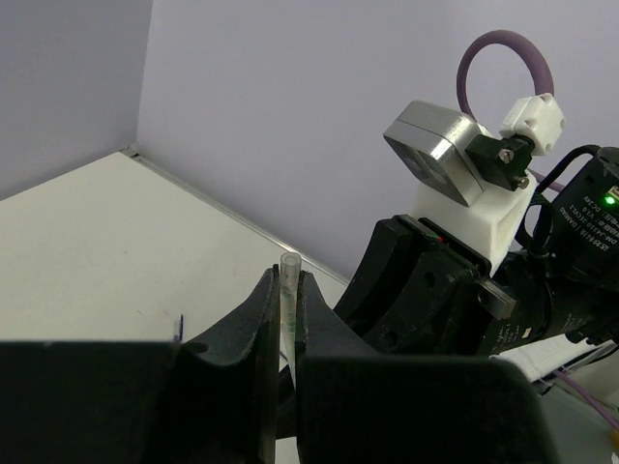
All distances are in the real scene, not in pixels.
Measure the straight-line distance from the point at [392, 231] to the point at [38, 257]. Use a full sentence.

The point at [38, 257] lies at a distance from the point at [392, 231] of about 0.571 m.

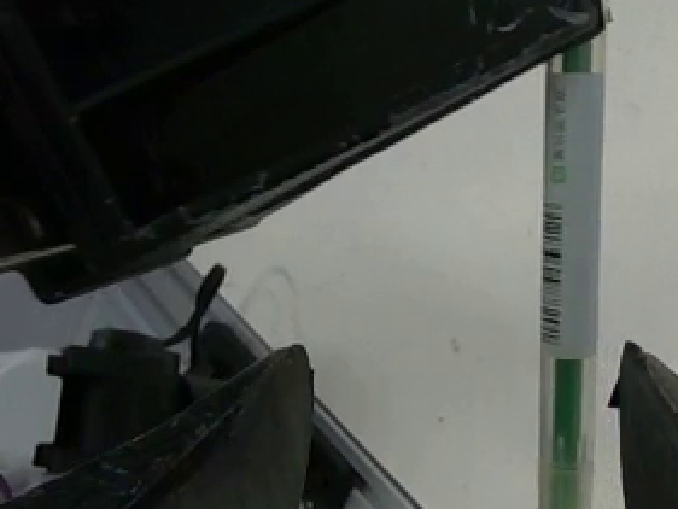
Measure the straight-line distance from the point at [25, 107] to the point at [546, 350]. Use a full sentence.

The point at [546, 350] lies at a distance from the point at [25, 107] of about 0.092 m.

